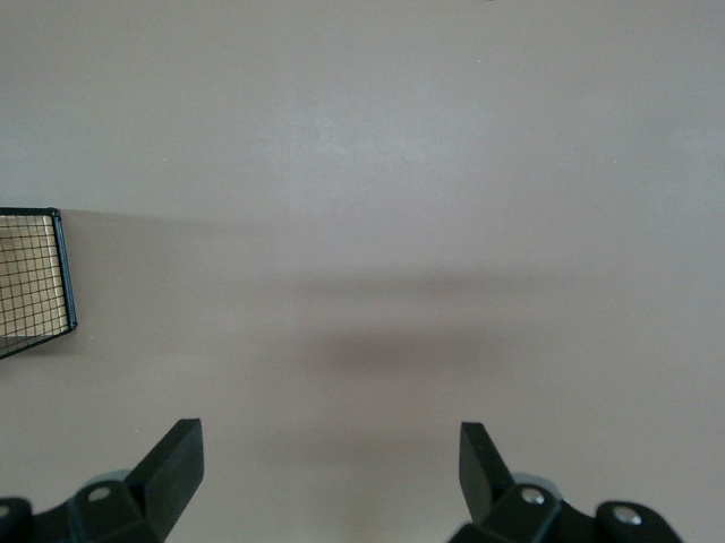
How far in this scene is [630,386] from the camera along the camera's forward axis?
0.557 meters

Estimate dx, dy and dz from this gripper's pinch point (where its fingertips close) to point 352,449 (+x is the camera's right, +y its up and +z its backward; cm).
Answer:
(-0.6, -17.6, -41.8)

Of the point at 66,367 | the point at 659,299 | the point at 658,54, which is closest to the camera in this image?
the point at 658,54

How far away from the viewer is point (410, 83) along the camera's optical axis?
50.9cm

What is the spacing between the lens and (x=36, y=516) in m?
0.103

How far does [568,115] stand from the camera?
1.671 ft

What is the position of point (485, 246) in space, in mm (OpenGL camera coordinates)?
(147, 33, -536)

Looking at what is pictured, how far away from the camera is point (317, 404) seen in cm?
57.4

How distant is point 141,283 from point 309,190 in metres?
0.248

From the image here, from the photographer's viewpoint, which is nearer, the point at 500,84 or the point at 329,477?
the point at 500,84

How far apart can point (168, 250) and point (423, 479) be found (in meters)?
0.448

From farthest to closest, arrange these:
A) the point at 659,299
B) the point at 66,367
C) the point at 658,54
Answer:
1. the point at 66,367
2. the point at 659,299
3. the point at 658,54

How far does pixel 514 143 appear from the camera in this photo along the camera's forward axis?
20.31 inches

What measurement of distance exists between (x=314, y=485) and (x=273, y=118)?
0.481m

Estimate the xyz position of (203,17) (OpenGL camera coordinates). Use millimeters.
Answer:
(-189, 298, -505)

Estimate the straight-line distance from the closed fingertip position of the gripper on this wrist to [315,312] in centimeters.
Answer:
39.5

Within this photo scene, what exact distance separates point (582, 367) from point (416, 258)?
25.5 cm

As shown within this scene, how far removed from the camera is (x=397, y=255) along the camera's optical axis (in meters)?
0.541

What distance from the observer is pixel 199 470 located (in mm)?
147

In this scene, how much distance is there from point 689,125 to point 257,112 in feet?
1.662

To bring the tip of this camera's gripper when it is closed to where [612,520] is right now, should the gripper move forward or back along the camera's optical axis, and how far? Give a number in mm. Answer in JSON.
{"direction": "back", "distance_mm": 69}

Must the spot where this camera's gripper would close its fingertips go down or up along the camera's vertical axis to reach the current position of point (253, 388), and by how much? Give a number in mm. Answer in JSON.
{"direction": "down", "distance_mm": 92}

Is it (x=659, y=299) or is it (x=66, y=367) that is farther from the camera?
(x=66, y=367)

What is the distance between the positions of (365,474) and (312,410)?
0.379ft

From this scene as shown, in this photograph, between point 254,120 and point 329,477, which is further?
point 329,477

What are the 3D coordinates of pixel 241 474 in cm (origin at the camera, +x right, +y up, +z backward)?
(-16.8, -27.5, -59.3)

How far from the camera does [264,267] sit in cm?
54.9
